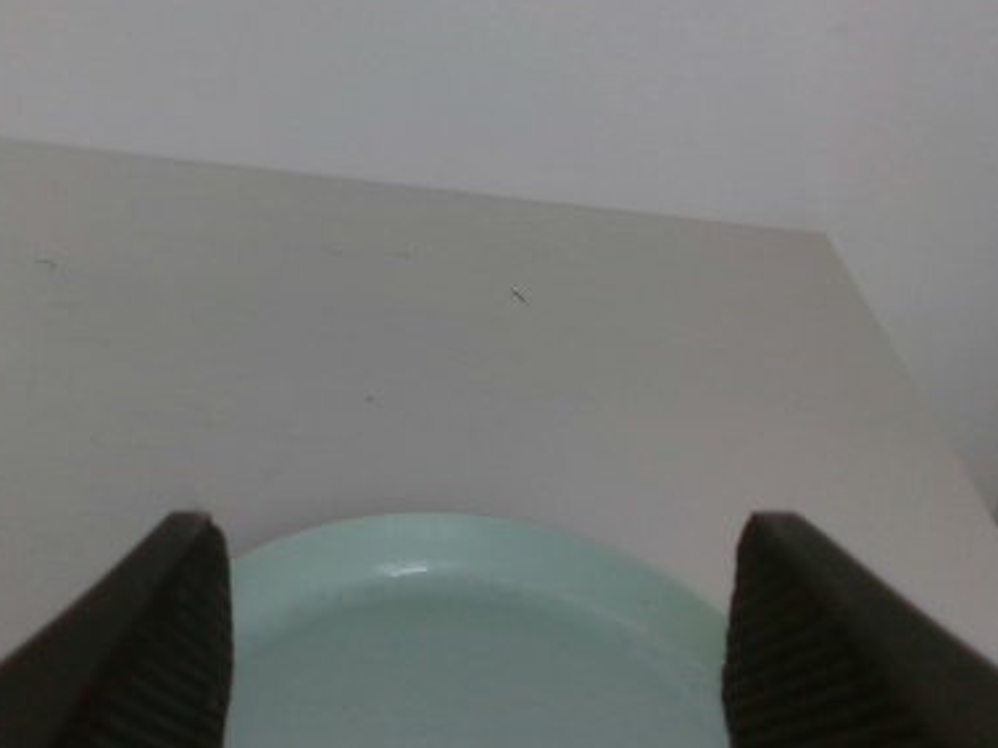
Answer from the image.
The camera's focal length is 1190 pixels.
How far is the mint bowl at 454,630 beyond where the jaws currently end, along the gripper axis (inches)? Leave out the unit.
7.4
